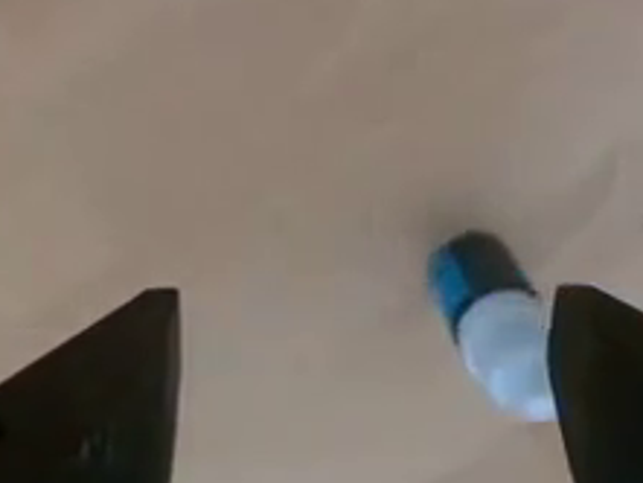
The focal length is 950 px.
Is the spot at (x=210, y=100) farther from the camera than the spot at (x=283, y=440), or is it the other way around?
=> The spot at (x=283, y=440), I'd say.
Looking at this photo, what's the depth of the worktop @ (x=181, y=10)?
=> The worktop @ (x=181, y=10) sits about 183 millimetres away.
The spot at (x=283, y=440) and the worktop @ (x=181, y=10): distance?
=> About 108 millimetres.
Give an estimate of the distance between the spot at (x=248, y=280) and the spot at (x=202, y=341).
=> My estimate is 18 millimetres.
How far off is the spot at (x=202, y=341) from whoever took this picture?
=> Looks like 217 millimetres.
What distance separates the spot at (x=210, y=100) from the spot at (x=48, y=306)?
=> About 59 millimetres.
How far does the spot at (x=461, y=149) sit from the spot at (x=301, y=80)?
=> approx 39 millimetres
